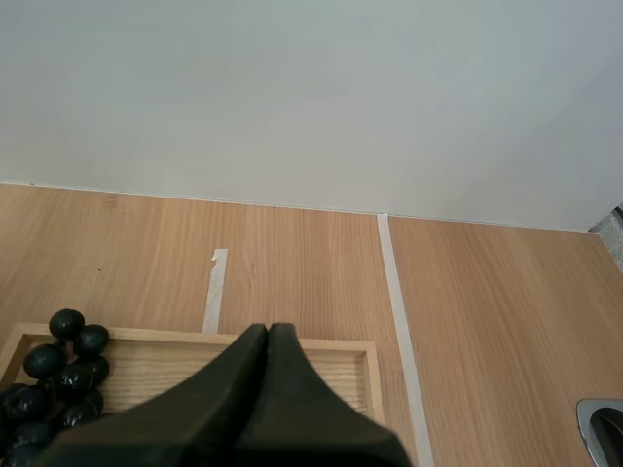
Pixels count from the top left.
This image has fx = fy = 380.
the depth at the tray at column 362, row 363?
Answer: 11.7 inches
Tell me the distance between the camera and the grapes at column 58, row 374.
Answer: 9.1 inches
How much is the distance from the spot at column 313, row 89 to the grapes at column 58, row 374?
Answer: 10.2 inches
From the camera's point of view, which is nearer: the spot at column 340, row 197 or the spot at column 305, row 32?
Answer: the spot at column 305, row 32
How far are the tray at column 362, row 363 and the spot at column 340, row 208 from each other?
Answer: 6.6 inches
